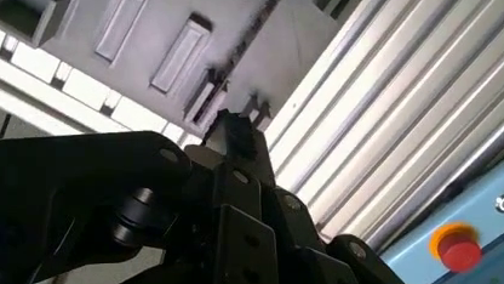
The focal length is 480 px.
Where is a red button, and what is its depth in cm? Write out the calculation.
Position in the image: (458, 250)
Opposite edges: (446, 237), (472, 267)
Span in pixels = sqrt((472 - 446)^2 + (267 - 237)^2) = 40 px
True span: about 2.9 cm
Depth = focal length * true span / span in pixels = 480 * 2.9 / 40 = 34.8 cm
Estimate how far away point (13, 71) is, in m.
0.342
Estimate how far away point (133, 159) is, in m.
0.104
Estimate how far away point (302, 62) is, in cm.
32.9
